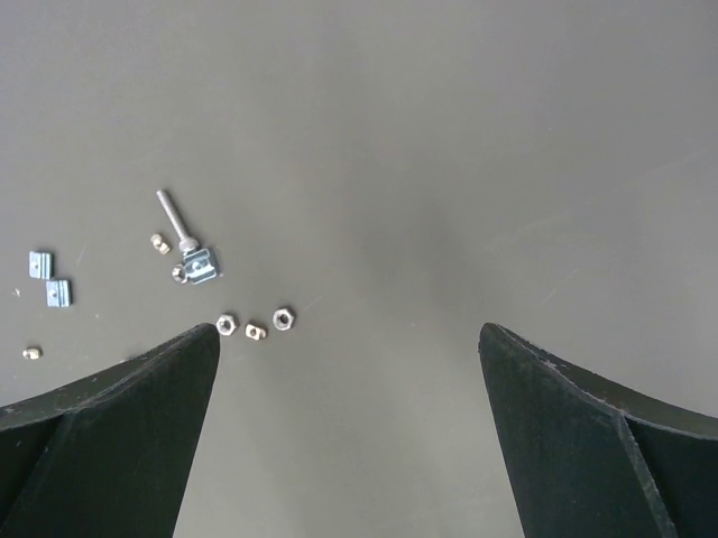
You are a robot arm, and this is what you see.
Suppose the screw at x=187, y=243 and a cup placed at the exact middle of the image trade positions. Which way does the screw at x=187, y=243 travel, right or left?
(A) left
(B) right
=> B
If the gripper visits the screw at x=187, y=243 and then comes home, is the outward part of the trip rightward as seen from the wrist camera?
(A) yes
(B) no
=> B
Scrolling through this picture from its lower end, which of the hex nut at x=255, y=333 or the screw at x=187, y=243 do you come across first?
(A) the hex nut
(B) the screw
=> A
